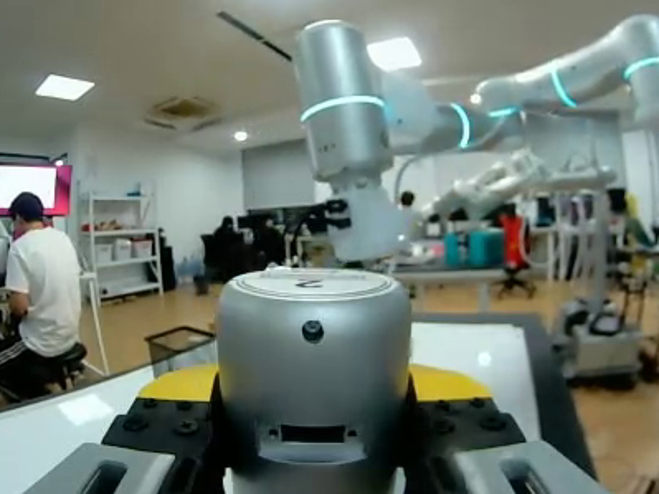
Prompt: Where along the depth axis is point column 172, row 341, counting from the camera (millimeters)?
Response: Depth: 420 millimeters.

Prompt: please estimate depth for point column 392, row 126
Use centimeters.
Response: 41.9 centimeters.

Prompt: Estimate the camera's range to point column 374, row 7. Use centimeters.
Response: It's about 223.9 centimeters away.

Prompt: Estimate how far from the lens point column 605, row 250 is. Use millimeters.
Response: About 1682 millimeters.

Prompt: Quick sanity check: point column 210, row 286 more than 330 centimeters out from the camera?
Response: Yes

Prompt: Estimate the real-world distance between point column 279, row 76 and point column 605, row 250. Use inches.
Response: ~136.0 inches

